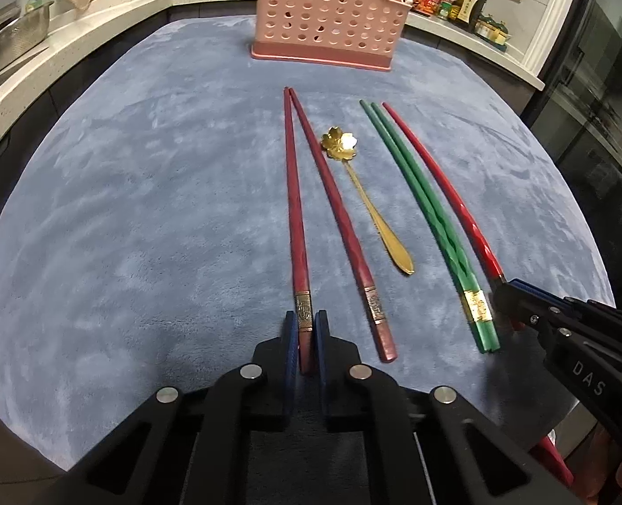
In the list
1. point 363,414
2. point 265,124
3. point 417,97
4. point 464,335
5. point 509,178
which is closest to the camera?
point 363,414

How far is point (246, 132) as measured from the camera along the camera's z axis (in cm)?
19.0

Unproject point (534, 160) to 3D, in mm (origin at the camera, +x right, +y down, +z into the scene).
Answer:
(316, -127, 274)

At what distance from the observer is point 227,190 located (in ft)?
0.53

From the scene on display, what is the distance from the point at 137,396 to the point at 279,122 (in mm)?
209

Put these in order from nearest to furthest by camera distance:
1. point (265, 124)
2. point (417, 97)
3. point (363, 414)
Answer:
point (363, 414)
point (265, 124)
point (417, 97)

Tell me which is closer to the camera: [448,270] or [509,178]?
[448,270]

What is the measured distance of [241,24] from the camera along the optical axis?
347mm

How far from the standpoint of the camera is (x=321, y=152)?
18.6 cm

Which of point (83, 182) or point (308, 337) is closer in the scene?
point (308, 337)

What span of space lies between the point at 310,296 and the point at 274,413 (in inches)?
3.06

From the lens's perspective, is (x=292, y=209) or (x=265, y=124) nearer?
(x=292, y=209)

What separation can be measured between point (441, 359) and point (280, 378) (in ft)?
0.32

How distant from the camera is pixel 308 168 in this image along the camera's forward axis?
18.0cm

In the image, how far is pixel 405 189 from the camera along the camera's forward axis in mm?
186

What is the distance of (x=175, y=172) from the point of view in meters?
0.16

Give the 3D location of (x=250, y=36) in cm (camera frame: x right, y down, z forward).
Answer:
(-9.1, -32.7, 31.2)

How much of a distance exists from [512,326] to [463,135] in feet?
0.68

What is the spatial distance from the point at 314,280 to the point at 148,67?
33.6 centimetres

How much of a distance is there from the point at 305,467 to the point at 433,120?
31.6 cm

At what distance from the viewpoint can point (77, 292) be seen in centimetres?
11.3

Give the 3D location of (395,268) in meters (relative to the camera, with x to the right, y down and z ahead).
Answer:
(0.049, 0.009, 0.152)

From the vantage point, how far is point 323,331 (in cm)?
10.7
